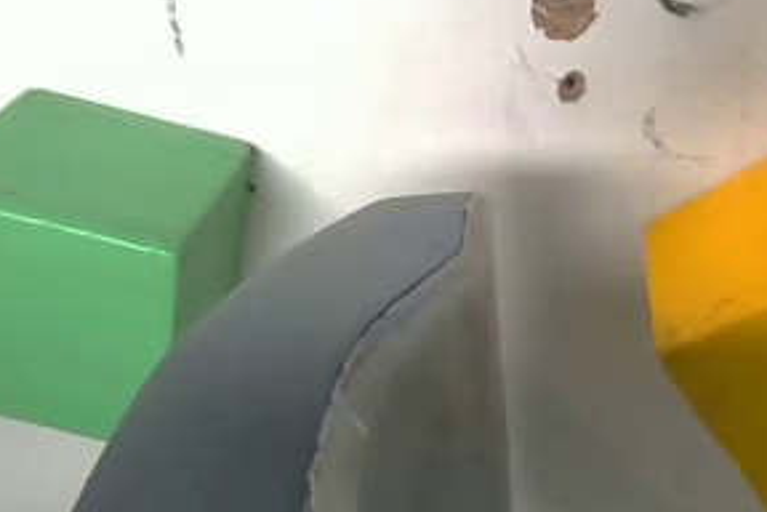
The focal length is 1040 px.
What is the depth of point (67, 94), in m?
0.180
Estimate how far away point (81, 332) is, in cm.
15.9
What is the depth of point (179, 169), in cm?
17.0
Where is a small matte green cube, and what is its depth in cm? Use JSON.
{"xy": [78, 230], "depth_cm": 15.1}
